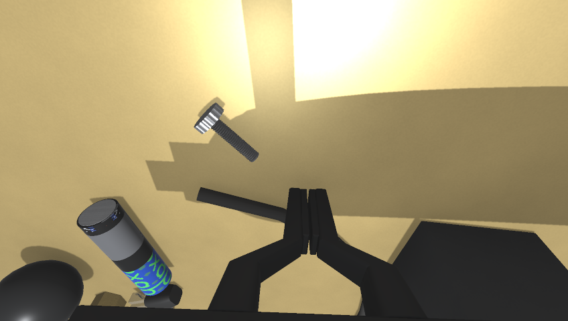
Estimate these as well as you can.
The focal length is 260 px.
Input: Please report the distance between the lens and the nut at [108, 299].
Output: Depth: 0.191 m.
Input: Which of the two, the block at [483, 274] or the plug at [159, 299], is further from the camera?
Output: The plug, I'd say.
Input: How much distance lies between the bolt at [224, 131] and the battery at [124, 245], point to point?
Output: Approximately 0.086 m.
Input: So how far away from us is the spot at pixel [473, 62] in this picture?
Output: Close to 0.084 m.
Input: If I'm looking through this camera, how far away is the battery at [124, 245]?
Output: It's about 0.129 m away.
